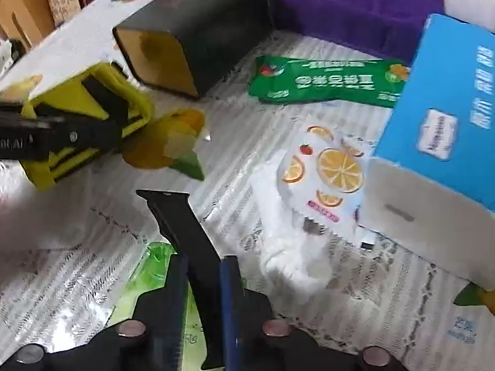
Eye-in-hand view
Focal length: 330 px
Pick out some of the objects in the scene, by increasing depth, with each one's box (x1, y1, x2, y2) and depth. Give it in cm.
1. white cloth: [250, 151, 332, 300]; 13.4 cm
2. green snack packet: [248, 55, 409, 108]; 20.6 cm

